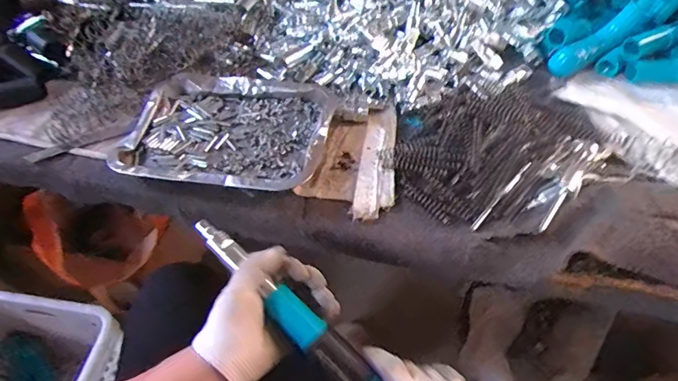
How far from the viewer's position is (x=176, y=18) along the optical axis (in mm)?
650

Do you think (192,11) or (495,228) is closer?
(495,228)

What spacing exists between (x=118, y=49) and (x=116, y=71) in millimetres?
34

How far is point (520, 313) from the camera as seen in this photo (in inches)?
34.69

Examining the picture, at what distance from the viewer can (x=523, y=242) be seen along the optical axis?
451 mm

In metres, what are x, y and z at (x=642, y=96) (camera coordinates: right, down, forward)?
(0.408, -0.126, 0.591)

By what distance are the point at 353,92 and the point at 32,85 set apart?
486 mm

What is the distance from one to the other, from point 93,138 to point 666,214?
0.68 meters

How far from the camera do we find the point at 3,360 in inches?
38.45

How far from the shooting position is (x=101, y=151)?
588 mm

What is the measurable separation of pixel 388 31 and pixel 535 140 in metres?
0.28

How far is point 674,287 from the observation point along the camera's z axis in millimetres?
426

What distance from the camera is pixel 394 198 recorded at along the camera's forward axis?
0.50 metres

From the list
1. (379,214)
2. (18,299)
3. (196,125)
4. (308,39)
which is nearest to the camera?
(379,214)

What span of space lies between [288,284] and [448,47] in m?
0.43

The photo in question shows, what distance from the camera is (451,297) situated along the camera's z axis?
1050mm

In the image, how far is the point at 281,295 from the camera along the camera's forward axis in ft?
1.32

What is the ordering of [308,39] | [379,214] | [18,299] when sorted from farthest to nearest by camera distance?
1. [18,299]
2. [308,39]
3. [379,214]

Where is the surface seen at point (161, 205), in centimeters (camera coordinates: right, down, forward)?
(-23.3, 2.0, 57.8)

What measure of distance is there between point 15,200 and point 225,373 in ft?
2.51

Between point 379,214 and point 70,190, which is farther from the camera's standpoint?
point 70,190

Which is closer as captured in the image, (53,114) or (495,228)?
(495,228)

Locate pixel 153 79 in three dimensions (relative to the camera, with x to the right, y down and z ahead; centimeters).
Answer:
(-27.2, -16.2, 64.6)
